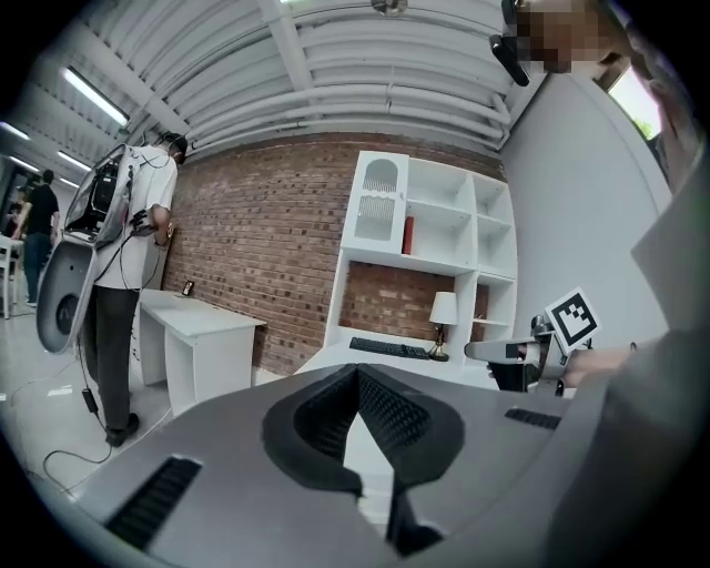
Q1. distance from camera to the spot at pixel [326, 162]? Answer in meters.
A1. approximately 1.245 meters

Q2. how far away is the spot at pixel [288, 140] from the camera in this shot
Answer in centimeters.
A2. approximately 132.5 centimeters

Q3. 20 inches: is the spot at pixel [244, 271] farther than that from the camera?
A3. yes

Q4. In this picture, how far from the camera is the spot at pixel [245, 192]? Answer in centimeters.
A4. approximately 128.8 centimeters

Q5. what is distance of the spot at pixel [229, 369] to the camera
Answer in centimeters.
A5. approximately 78.7 centimeters

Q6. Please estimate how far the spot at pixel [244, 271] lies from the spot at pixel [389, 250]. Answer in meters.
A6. approximately 1.130 meters

